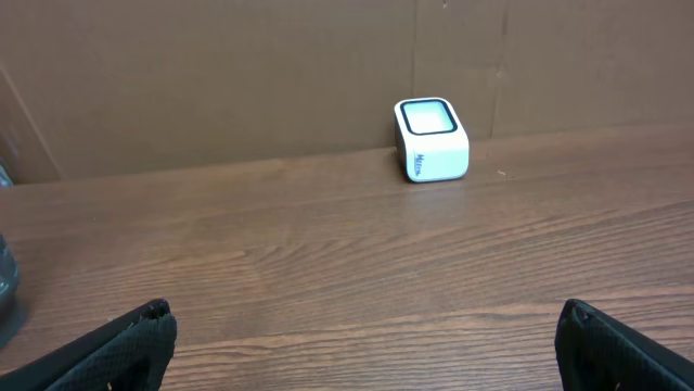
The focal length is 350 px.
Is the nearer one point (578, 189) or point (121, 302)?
point (121, 302)

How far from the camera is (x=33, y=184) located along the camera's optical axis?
0.603 metres

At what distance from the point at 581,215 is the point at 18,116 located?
0.861m

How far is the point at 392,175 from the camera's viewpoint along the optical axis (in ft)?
1.745

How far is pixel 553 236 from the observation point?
384 mm

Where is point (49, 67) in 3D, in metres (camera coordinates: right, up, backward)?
(-0.469, 0.202, -0.547)

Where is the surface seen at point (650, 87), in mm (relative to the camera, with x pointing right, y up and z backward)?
(535, 194, -618)

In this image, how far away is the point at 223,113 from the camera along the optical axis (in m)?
0.597

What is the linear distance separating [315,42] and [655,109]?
627 millimetres

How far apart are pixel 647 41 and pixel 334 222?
1.987 feet

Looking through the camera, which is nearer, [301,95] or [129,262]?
[129,262]

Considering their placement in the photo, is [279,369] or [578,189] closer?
[279,369]

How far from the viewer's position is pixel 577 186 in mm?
469

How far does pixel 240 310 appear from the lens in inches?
12.78

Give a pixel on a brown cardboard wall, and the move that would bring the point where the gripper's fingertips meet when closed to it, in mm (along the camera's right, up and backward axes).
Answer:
(271, 75), offset (-124, 230, -474)

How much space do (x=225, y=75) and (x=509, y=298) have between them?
51.3 cm

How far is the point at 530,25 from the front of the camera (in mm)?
553

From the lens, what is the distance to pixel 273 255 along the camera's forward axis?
39.0cm
